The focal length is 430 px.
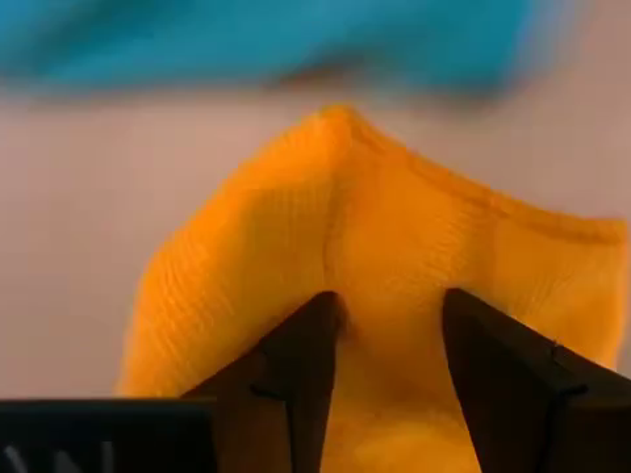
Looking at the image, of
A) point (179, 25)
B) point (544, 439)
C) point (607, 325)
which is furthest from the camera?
point (179, 25)

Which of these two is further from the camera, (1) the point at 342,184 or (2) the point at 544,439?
(1) the point at 342,184

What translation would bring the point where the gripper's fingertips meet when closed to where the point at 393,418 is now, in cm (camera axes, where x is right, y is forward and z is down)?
(0.1, -0.5, 2.5)

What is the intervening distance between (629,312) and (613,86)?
52 mm

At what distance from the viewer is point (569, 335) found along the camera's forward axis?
0.306 feet

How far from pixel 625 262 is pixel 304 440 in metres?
0.081

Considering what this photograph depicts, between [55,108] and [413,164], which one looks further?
[55,108]

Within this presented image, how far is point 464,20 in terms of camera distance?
98 mm

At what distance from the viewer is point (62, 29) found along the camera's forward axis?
4.84 inches

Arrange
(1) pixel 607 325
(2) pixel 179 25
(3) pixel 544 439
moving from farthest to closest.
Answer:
(2) pixel 179 25 > (1) pixel 607 325 > (3) pixel 544 439

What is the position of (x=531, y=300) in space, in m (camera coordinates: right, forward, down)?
(0.050, 0.094, 0.015)

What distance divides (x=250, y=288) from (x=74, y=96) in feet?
0.248

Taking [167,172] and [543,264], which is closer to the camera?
[543,264]

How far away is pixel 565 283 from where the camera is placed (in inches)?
3.62

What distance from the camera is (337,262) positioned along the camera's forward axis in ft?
0.340

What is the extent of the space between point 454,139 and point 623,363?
0.065 m

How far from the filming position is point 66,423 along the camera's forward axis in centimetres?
3.7

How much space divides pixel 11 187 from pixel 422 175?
116 millimetres

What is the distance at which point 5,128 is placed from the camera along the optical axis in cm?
12.8

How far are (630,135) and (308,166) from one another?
7.4 centimetres

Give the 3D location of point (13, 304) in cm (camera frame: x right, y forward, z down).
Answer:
(-8.7, 12.8, 2.0)

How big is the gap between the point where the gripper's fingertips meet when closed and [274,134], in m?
0.054

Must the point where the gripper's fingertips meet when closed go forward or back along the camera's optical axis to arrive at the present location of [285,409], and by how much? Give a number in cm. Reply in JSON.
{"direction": "back", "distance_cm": 5.0}

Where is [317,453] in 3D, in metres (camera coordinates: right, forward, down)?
(0.000, 0.080, 0.041)

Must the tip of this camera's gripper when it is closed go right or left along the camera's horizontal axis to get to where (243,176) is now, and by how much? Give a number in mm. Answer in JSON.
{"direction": "left", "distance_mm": 36}

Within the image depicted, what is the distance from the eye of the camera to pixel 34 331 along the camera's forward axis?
0.416ft

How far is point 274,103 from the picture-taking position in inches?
4.33
